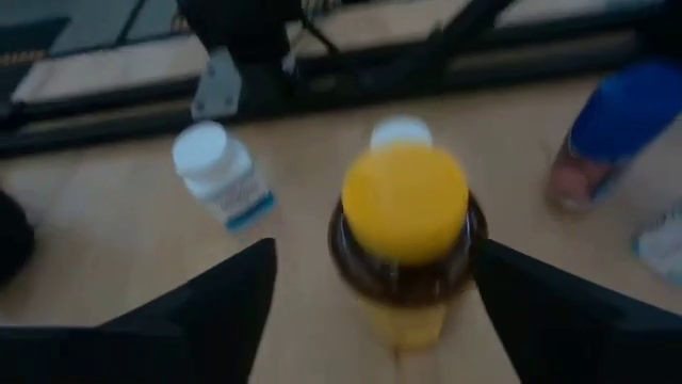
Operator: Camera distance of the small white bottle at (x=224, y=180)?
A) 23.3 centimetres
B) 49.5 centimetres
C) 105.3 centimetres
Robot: A
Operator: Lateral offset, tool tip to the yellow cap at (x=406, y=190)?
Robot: right by 1.1 centimetres
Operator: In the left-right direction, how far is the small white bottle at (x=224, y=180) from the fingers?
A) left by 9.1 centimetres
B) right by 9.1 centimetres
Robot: A
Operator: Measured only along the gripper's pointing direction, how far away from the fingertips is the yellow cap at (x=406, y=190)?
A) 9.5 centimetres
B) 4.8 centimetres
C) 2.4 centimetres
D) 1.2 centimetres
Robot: D
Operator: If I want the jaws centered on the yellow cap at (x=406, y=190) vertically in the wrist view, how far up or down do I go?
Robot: up by 1.8 centimetres
